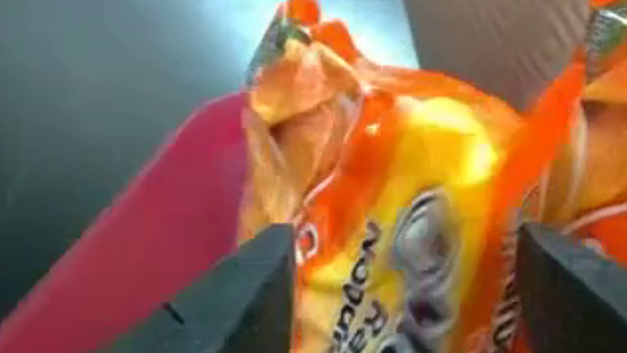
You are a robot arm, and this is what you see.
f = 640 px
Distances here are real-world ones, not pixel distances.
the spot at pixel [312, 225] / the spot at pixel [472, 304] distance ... 4 cm
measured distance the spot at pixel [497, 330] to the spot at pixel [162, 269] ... 13 cm
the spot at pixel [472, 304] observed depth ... 11 cm
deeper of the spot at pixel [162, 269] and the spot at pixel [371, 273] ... the spot at pixel [162, 269]
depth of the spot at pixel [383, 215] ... 13 cm
